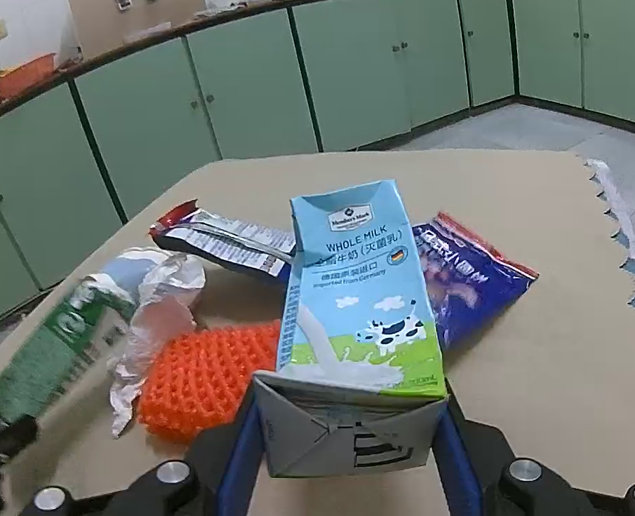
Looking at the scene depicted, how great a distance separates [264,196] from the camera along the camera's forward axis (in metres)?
0.483

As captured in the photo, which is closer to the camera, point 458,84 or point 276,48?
point 276,48

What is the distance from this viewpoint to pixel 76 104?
125.8 cm

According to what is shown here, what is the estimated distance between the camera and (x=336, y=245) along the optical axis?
163 millimetres

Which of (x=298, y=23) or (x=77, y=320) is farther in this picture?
(x=298, y=23)

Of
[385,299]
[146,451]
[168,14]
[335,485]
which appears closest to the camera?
[385,299]

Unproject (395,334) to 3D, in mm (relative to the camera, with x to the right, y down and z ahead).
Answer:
(23, 22, 123)

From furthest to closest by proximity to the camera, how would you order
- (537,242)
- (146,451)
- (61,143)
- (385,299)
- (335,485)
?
(61,143) > (537,242) > (146,451) > (335,485) > (385,299)

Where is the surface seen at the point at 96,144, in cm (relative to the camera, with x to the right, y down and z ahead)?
(-78.8, -40.6, 135.4)

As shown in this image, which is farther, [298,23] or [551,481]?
[298,23]

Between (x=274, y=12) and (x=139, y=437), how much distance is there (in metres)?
1.620

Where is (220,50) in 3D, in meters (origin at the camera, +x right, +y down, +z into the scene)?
(-0.365, -0.767, 1.435)

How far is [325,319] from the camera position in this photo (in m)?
0.135

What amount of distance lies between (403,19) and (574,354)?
189.6 cm

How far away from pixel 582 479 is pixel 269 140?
5.465ft

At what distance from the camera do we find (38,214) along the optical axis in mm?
1327

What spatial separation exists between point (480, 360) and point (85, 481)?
9.57 inches

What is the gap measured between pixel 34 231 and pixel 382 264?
1604mm

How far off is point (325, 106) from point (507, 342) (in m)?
1.654

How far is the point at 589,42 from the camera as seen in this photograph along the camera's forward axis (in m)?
1.639

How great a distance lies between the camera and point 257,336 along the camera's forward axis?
0.741 ft

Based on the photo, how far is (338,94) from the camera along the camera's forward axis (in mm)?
1729

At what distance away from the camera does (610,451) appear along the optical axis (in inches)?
5.92
